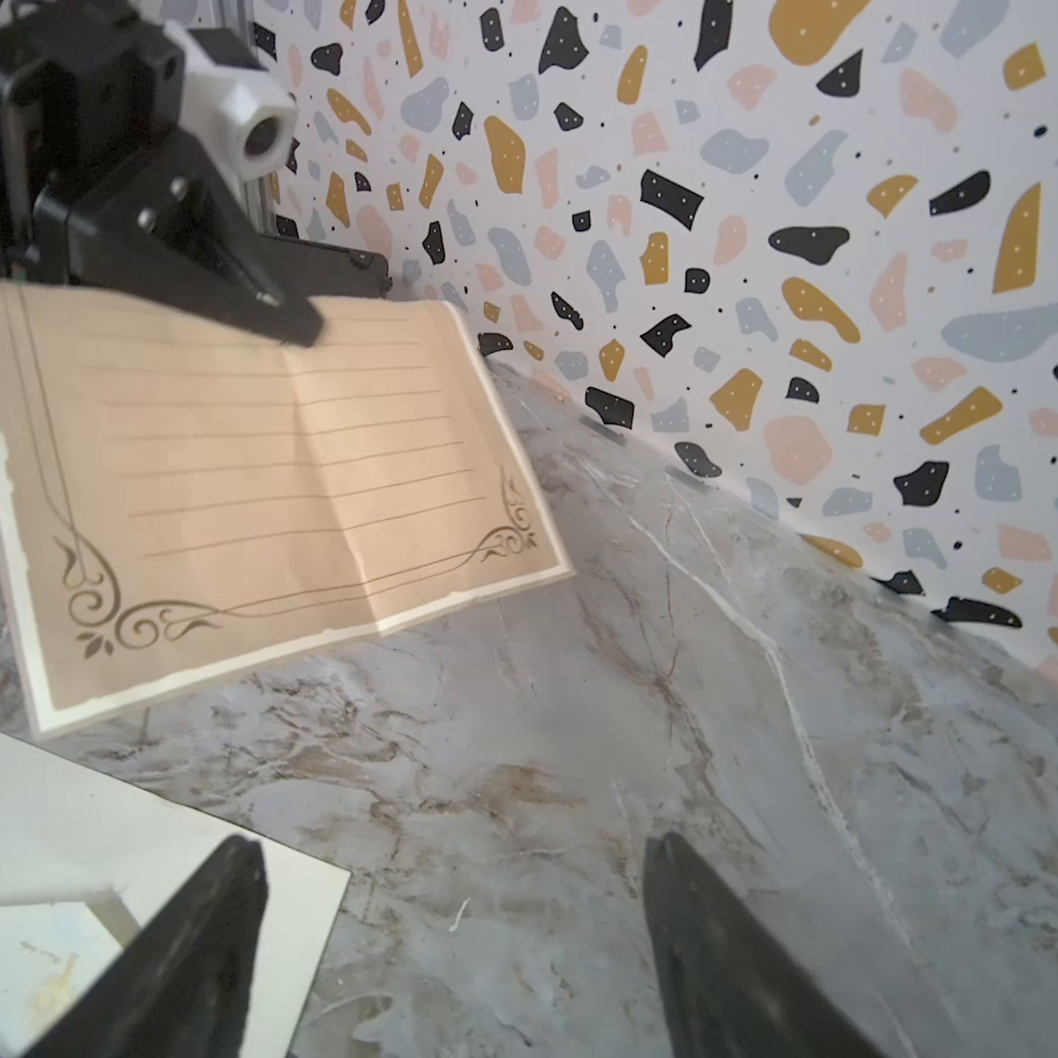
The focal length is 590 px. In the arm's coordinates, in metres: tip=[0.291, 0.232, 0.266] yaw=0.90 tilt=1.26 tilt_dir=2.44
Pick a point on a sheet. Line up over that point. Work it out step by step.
Sheet: pixel (248, 476)
Spot straight below the gripper: below the picture
Error right in the picture ≈ -0.067 m
Error up in the picture ≈ 0.113 m
Picture right, in the arm's axes = (cos(yaw), sin(yaw)) = (cos(0.90), sin(0.90)) = (0.622, 0.783)
Picture up, in the arm's axes = (-sin(yaw), cos(yaw)) = (-0.783, 0.622)
Move = error right × picture right + error up × picture up = -0.067 × (0.622, 0.783) + 0.113 × (-0.783, 0.622) = (-0.130, 0.018) m
New position = tip + move = (0.291, 0.232) + (-0.130, 0.018) = (0.161, 0.250) m
Distance to move = √((-0.130)² + 0.018²) = 0.131 m
Lined up before moving (within 0.02 m)? 0.131 ≥ 0.02, so no
